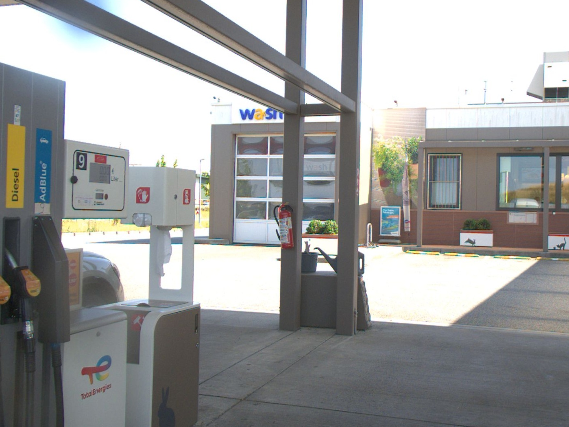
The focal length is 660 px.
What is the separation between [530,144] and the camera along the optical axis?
1883 centimetres

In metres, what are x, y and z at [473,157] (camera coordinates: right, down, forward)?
(6.14, -1.73, 20.97)

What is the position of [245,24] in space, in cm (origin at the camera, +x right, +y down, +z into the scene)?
(-27, -126, 460)

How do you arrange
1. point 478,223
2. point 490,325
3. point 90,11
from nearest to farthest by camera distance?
point 90,11 < point 490,325 < point 478,223

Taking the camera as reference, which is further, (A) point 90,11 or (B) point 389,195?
(B) point 389,195

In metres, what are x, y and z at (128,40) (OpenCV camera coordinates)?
(-1.07, -1.13, 4.54)

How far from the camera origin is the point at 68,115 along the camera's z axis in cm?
310

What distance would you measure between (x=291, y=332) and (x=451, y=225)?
576 inches

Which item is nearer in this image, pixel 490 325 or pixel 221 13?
pixel 221 13

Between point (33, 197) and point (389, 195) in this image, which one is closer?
point (33, 197)

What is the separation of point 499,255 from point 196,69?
14771mm

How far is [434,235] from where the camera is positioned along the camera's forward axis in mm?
21341

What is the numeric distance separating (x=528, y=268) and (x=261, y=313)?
8.97 metres

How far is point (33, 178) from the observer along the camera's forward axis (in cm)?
283

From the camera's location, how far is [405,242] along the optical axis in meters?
21.7

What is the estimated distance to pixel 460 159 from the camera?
69.2 ft

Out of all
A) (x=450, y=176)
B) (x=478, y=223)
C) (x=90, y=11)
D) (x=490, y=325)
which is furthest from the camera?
(x=450, y=176)

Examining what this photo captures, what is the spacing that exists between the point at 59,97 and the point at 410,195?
19.2 m

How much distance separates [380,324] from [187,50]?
4.37 metres

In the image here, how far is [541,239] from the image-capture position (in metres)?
20.2

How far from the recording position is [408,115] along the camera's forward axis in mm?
21679

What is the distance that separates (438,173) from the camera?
21.3m

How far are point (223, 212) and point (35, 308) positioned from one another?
19420mm
